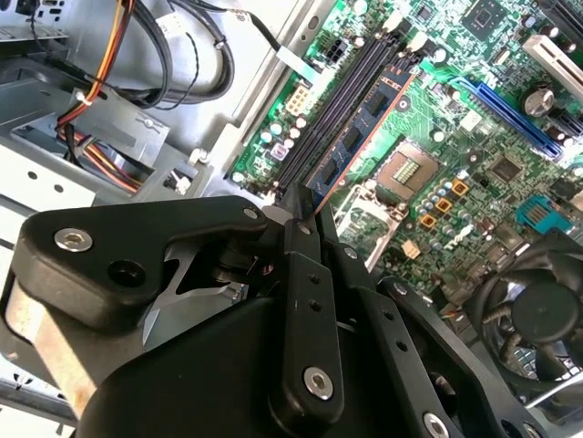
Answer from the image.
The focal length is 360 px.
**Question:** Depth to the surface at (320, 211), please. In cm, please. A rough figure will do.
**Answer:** 14 cm

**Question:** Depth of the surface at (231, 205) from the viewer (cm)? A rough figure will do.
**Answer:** 11 cm

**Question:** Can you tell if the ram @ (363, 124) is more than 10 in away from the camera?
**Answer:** No

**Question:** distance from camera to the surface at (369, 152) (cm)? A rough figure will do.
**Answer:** 28 cm

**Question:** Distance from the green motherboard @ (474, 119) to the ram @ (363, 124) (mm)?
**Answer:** 164 mm

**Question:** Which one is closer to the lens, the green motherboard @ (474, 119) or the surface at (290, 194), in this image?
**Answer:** The surface at (290, 194)

